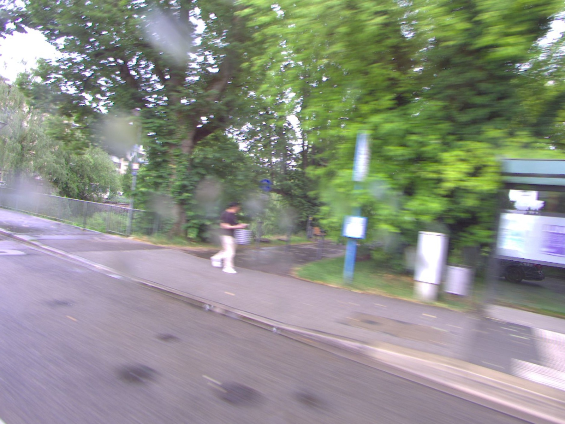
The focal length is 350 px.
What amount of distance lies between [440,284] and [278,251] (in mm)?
7360

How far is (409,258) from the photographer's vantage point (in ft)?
27.3

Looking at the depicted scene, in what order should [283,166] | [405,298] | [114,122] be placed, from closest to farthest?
[405,298] < [114,122] < [283,166]

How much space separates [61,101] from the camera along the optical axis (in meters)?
14.3

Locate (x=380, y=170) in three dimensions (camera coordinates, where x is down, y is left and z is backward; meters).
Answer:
(-0.96, -2.36, -8.31)

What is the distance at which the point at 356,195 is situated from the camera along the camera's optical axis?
797 centimetres

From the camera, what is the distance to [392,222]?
29.4ft

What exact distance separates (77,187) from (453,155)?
6423 centimetres

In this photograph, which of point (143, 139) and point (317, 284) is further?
point (143, 139)

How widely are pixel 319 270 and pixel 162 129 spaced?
25.0 feet

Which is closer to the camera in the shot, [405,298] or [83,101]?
[405,298]

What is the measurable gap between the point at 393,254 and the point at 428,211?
1.74m

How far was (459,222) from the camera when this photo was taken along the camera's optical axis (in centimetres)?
909

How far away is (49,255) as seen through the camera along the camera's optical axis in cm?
838

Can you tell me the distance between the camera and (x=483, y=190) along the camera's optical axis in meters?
7.95

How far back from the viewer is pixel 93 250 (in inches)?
364

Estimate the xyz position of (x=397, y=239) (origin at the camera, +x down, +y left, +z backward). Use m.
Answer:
(0.68, -2.95, -8.80)

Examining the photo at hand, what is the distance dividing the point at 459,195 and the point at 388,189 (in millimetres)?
1700

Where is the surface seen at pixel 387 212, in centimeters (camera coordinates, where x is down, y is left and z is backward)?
(1, -224, -730)

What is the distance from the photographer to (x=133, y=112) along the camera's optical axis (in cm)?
1268

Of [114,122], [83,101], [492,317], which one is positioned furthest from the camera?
[114,122]

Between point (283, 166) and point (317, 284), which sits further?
point (283, 166)

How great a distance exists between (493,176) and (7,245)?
37.2 feet
